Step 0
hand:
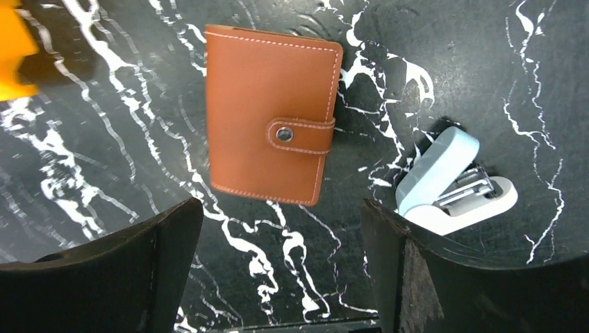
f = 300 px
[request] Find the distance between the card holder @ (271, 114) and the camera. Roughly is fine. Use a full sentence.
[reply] The card holder @ (271, 114) lies at roughly 18 cm from the camera.
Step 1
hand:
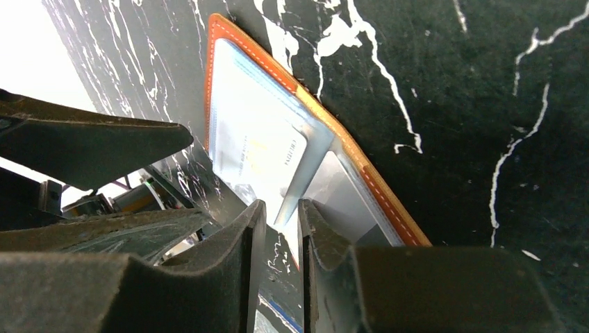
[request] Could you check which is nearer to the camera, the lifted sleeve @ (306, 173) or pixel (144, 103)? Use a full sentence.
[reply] Checking the lifted sleeve @ (306, 173) against pixel (144, 103), the one with less depth is the lifted sleeve @ (306, 173).
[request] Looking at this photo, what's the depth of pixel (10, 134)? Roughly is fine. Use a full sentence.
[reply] The range from the camera to pixel (10, 134) is 13 cm.
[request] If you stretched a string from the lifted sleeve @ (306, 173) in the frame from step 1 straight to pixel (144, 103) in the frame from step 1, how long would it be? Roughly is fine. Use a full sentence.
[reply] The distance of the lifted sleeve @ (306, 173) in the frame from step 1 from pixel (144, 103) in the frame from step 1 is about 24 cm.
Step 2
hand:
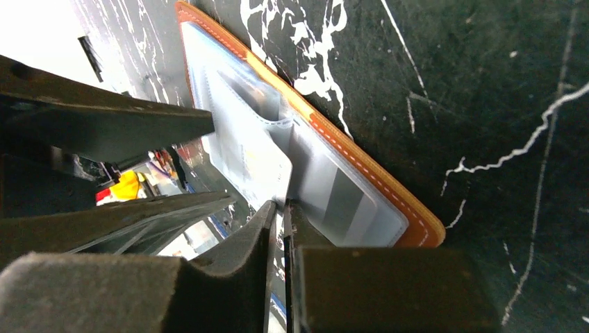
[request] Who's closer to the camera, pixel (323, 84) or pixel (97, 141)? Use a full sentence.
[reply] Checking pixel (323, 84) against pixel (97, 141), the one with less depth is pixel (323, 84).
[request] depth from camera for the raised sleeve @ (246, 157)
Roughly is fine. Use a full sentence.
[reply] The estimated depth of the raised sleeve @ (246, 157) from the camera is 15 cm.
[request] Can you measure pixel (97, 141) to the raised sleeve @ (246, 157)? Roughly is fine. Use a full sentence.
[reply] The Euclidean distance from pixel (97, 141) to the raised sleeve @ (246, 157) measures 7 cm.
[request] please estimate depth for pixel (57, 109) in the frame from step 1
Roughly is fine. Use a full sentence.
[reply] From the look of it, pixel (57, 109) in the frame from step 1 is 14 cm from the camera.
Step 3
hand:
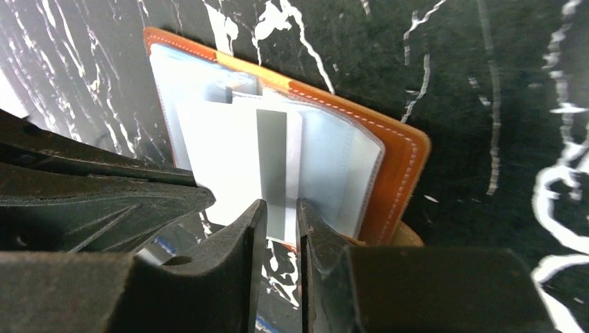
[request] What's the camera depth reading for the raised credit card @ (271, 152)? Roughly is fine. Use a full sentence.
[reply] The distance between the lens and the raised credit card @ (271, 152) is 14 cm.
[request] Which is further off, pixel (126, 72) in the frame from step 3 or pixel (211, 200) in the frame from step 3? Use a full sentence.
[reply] Between pixel (126, 72) in the frame from step 3 and pixel (211, 200) in the frame from step 3, the one lying at greater depth is pixel (126, 72) in the frame from step 3.
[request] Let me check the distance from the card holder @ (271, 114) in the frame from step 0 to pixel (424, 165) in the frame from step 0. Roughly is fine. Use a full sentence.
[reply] The distance from the card holder @ (271, 114) in the frame from step 0 to pixel (424, 165) in the frame from step 0 is 10 cm.
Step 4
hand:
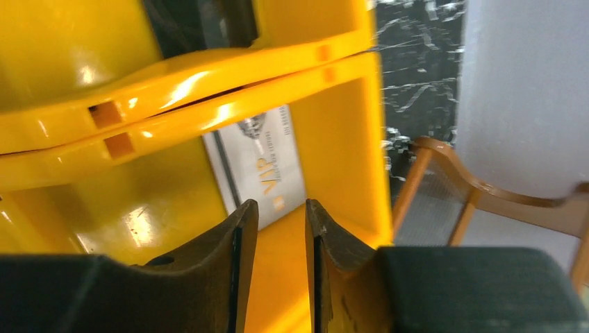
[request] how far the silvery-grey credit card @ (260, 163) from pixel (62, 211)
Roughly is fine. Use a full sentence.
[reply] A straight line from the silvery-grey credit card @ (260, 163) to pixel (62, 211) would be 11 cm long.
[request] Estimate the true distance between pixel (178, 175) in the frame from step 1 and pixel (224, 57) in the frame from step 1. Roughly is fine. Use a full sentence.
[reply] The real-world distance between pixel (178, 175) in the frame from step 1 and pixel (224, 57) in the frame from step 1 is approximately 23 cm.
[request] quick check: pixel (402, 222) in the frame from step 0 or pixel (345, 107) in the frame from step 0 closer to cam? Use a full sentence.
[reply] The nearer to the camera, of pixel (402, 222) in the frame from step 0 and pixel (345, 107) in the frame from step 0, is pixel (402, 222) in the frame from step 0.
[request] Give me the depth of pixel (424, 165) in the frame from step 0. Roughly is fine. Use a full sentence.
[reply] Seen from the camera, pixel (424, 165) in the frame from step 0 lies at a depth of 18 cm.
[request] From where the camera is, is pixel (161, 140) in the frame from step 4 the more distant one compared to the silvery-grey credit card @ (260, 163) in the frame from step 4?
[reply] No
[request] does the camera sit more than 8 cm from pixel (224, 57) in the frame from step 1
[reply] Yes
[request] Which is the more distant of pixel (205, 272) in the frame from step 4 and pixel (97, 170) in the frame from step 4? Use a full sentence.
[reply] Of pixel (205, 272) in the frame from step 4 and pixel (97, 170) in the frame from step 4, the more distant from the viewpoint is pixel (97, 170) in the frame from step 4.
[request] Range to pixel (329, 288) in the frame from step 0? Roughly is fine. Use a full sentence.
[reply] Looking through the camera, pixel (329, 288) in the frame from step 0 is about 26 cm away.
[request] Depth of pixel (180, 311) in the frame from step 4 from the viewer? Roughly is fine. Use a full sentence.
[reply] The z-distance from the camera to pixel (180, 311) in the frame from step 4 is 5 cm.
